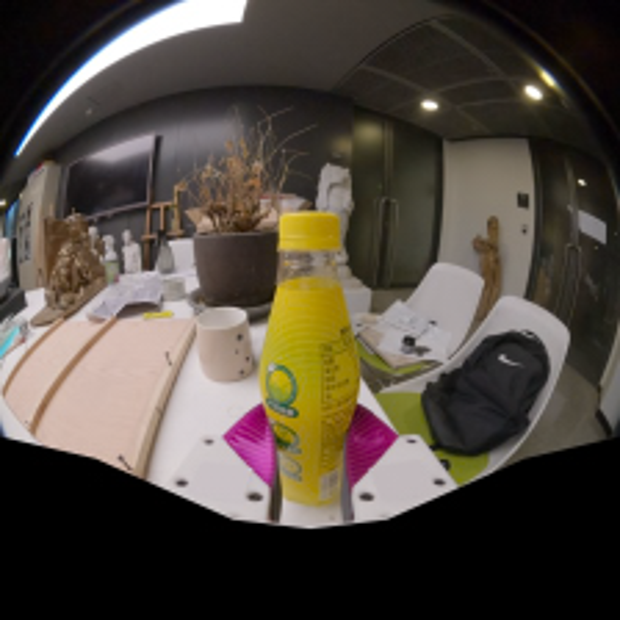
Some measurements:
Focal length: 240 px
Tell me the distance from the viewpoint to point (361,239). About 3155 mm.
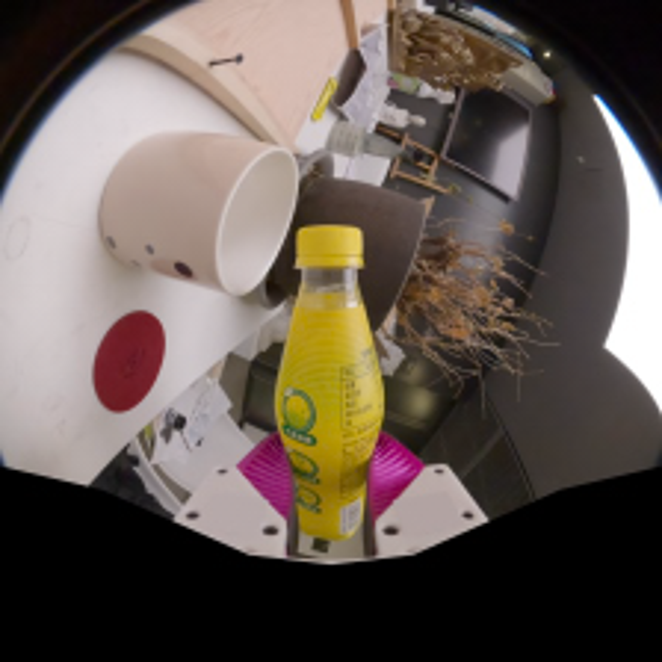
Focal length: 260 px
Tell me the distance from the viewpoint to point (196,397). About 885 mm.
